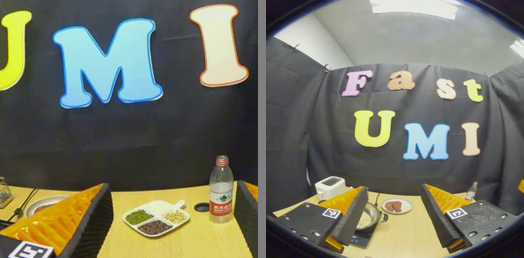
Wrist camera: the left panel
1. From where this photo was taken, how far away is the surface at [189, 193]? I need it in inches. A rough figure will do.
about 33 inches
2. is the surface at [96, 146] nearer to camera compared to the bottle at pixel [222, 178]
no
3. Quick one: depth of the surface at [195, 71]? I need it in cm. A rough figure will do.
about 80 centimetres
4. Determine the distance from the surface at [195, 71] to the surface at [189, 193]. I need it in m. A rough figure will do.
about 0.47 metres
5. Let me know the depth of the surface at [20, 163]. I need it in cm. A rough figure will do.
about 95 centimetres
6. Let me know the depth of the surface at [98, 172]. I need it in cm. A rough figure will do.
about 92 centimetres
